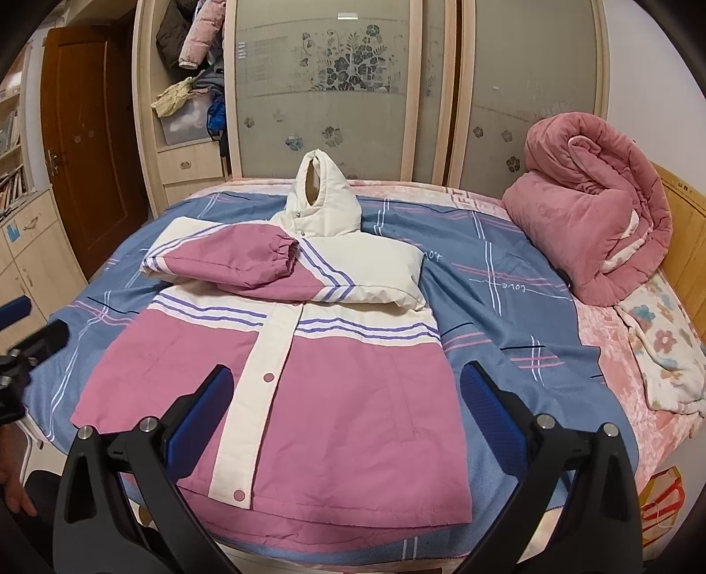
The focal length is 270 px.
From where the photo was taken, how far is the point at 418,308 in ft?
1.51

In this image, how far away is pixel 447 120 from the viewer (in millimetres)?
945

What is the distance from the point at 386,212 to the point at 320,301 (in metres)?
0.42

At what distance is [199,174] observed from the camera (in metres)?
1.18

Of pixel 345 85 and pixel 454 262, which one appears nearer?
pixel 454 262

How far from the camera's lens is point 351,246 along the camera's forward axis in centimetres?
57.7

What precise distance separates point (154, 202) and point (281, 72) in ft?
3.23

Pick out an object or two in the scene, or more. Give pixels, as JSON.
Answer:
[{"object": "rolled quilt", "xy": [590, 221]}]

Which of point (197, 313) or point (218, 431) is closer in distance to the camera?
point (218, 431)

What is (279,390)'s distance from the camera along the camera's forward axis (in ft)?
1.06

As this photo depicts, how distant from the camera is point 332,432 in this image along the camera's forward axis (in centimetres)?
28.0

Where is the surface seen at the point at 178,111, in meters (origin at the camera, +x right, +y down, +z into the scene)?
(-0.878, -0.901, 0.967)

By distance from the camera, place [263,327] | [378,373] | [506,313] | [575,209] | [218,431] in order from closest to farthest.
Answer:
[218,431] → [378,373] → [263,327] → [506,313] → [575,209]

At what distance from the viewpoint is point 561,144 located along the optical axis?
525 mm

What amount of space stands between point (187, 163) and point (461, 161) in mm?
1352

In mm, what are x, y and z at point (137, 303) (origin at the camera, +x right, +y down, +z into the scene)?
(-434, 32, 433)

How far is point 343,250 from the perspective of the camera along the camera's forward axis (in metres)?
0.57

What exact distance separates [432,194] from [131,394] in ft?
3.58
